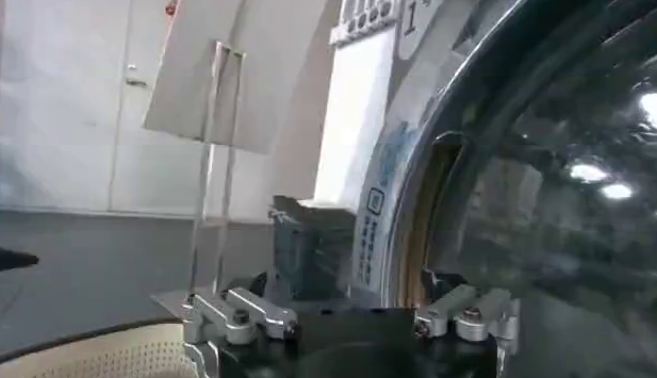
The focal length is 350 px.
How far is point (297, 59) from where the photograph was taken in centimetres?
152.3

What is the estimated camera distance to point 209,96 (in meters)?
1.269

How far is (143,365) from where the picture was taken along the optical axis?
69.3cm

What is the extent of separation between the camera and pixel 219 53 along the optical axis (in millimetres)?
1268

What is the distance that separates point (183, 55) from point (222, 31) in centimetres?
17.1

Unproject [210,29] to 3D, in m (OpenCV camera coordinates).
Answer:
(-0.410, -0.552, 1.224)

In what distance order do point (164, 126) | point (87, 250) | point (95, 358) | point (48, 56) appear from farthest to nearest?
point (48, 56), point (87, 250), point (164, 126), point (95, 358)

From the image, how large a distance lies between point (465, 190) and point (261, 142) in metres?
1.269

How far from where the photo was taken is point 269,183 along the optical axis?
3.210 m

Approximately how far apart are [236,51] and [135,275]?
3.428 feet

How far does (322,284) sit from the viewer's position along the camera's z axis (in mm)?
1345

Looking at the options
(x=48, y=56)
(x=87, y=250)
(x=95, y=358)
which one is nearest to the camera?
(x=95, y=358)

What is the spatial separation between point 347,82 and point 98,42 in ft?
6.256

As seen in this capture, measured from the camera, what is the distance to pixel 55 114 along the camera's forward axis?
2451 mm

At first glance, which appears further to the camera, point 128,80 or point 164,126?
point 128,80

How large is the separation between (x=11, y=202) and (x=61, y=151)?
1.455ft

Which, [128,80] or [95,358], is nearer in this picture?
[95,358]

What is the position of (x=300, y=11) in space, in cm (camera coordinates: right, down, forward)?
(-11.5, -73.4, 146.5)

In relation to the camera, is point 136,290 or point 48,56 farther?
point 48,56

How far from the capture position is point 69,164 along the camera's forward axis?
2.499m

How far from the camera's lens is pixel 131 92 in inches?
106.58

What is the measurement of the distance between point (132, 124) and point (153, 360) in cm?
246.7

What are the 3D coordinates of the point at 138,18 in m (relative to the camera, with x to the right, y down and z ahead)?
(-1.471, -1.318, 2.735)
